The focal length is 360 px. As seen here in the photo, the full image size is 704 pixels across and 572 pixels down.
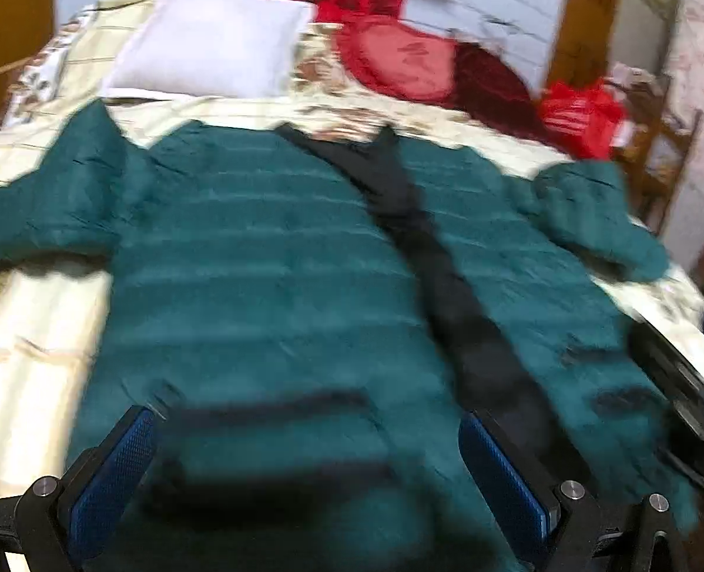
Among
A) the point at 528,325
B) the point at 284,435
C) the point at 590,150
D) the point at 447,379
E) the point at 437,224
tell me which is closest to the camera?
the point at 284,435

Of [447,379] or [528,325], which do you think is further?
[528,325]

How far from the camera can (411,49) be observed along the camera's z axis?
893mm

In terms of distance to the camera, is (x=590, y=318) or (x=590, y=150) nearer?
(x=590, y=318)

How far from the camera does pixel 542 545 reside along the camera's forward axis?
5.6 cm

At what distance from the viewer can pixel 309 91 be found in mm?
816

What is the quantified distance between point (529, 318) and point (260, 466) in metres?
0.210

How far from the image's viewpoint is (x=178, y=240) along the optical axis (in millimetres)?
220

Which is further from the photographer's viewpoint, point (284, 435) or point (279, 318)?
point (279, 318)

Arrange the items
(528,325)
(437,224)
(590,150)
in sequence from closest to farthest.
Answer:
(528,325) < (437,224) < (590,150)

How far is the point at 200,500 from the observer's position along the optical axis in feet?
0.369

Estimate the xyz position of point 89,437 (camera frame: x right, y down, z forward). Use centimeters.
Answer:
(-11.4, 6.5, 11.7)

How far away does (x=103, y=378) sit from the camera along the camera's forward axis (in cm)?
14.0

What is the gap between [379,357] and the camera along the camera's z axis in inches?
7.23

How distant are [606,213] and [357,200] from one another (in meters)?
0.283

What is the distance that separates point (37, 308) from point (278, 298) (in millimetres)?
176

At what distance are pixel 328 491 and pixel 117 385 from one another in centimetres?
10.8

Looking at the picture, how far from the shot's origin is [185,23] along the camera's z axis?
0.559 meters

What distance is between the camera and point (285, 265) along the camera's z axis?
22.5 centimetres

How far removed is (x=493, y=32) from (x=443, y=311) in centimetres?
127.7

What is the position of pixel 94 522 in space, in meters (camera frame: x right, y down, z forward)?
(-0.058, 0.054, 0.054)

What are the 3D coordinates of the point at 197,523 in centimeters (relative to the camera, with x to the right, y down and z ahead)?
(-5.6, 8.8, 10.5)

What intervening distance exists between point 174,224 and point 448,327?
194 millimetres
